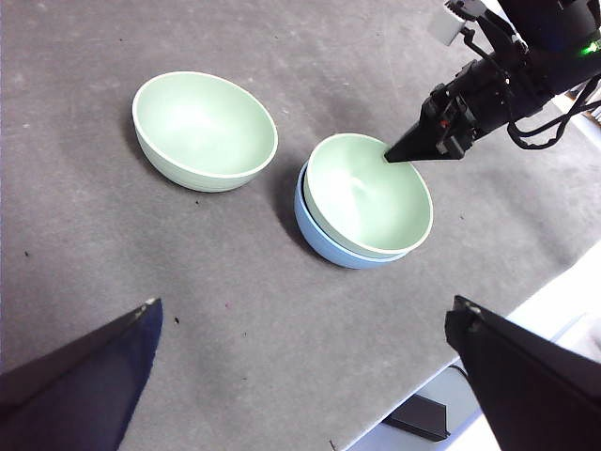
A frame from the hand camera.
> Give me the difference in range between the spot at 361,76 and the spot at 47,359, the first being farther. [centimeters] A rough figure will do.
~59 cm
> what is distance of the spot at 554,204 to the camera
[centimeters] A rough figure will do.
~69 cm
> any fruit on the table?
No, no fruit there.
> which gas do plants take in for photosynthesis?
Carbon dioxide.
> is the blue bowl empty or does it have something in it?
It has a light green bowl nested inside it.
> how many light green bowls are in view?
There are two light green bowls.
